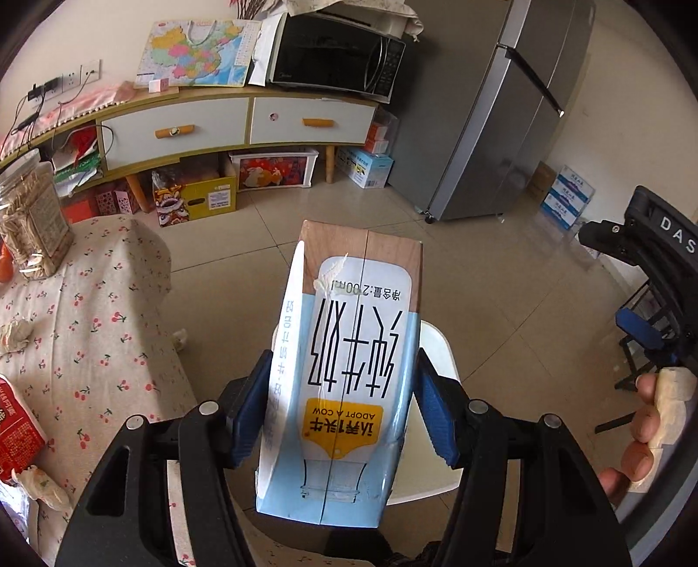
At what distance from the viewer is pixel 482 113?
682 mm

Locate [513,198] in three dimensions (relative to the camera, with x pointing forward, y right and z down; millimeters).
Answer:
(1285, 992, -527)

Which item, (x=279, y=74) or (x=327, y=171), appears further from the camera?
(x=327, y=171)

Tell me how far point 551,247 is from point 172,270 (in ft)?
6.674

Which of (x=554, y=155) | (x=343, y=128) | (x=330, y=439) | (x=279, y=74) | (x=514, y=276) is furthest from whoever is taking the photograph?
(x=554, y=155)

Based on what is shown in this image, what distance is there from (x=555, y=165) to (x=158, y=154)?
327.3 centimetres

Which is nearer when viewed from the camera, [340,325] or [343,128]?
[340,325]

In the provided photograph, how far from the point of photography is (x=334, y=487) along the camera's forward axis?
7.7cm

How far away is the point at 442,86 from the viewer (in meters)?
0.749

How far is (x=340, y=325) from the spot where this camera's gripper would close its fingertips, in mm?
45

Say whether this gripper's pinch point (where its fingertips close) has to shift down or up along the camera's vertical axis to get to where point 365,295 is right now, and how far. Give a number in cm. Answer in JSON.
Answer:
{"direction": "up", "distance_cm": 3.3}

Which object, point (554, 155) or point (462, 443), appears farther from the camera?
point (554, 155)

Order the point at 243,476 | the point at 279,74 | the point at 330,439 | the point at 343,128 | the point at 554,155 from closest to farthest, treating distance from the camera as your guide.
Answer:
the point at 330,439, the point at 243,476, the point at 279,74, the point at 343,128, the point at 554,155

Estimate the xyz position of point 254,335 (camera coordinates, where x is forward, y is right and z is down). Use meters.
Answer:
(0.562, -0.197, 0.102)

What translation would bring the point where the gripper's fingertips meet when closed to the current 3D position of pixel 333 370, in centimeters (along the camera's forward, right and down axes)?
(-4.3, -0.3, -0.7)

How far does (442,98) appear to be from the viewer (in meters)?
0.775

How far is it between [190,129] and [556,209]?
2.901m

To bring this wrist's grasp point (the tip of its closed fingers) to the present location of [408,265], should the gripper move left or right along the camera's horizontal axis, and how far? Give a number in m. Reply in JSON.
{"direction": "right", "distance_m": 0.024}

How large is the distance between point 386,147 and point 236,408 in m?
1.220

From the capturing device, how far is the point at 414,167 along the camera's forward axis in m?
1.019

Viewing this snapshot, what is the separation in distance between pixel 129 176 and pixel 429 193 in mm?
1105

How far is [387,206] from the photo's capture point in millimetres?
1070

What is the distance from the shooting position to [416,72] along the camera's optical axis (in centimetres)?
80.4

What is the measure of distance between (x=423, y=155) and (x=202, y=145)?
2.681 feet

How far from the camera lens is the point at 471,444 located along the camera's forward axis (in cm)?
6.2

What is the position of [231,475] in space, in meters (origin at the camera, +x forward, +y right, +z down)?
(0.358, -0.198, 0.329)

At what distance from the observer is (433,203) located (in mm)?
1009
